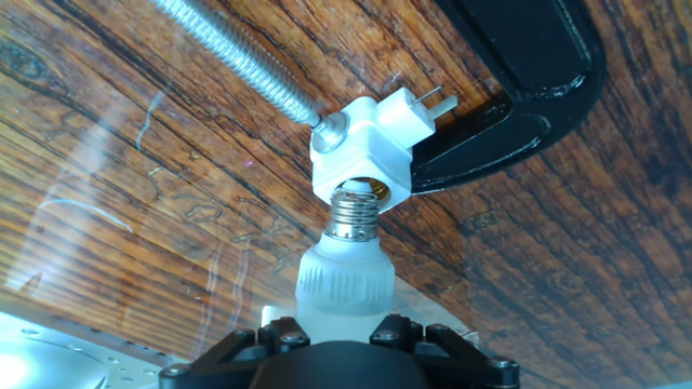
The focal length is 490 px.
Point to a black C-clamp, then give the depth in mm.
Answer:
(519, 119), 248 mm

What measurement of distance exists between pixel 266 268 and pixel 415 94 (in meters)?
0.21

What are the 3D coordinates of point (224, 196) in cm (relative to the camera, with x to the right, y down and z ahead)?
(-8.4, 0.4, 32.7)

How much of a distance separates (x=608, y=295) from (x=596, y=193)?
0.15m

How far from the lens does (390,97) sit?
24.9cm

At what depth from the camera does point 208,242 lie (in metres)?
0.37

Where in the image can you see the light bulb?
[345,278]

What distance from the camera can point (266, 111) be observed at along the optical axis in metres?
0.27

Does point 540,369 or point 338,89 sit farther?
point 540,369

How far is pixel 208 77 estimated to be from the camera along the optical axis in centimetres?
25.0

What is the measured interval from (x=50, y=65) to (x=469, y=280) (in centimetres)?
33.0

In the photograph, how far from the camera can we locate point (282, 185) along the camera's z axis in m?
0.32

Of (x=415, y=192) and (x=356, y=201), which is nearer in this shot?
(x=356, y=201)

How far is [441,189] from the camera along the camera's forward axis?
288 mm

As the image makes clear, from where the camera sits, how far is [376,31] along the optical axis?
0.749ft

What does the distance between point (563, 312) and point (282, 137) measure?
32.6 centimetres

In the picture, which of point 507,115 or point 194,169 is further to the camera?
point 194,169

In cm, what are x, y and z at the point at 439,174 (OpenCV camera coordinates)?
(5.1, -0.9, 27.8)

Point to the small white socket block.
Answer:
[366, 151]

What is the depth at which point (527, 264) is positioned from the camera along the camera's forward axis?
38.8 cm
